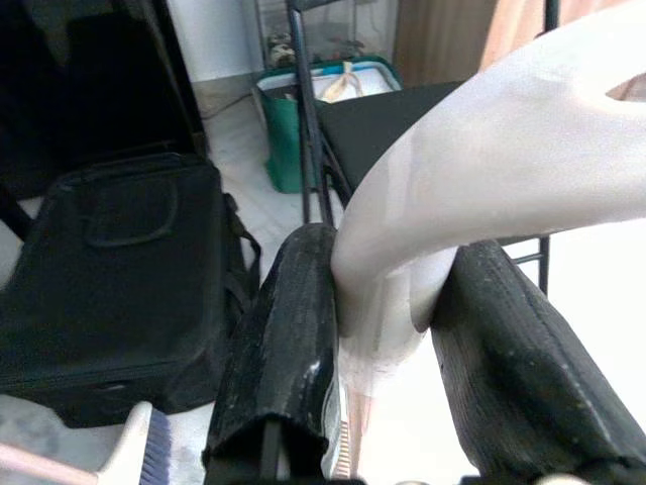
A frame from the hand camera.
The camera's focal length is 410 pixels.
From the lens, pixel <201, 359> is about 620 mm away.
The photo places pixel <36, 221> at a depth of 815 mm.
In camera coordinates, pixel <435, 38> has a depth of 1119 mm.
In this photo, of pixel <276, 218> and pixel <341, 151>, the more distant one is pixel <276, 218>.
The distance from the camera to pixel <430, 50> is 1158 mm.
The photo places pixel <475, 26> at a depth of 943 mm.
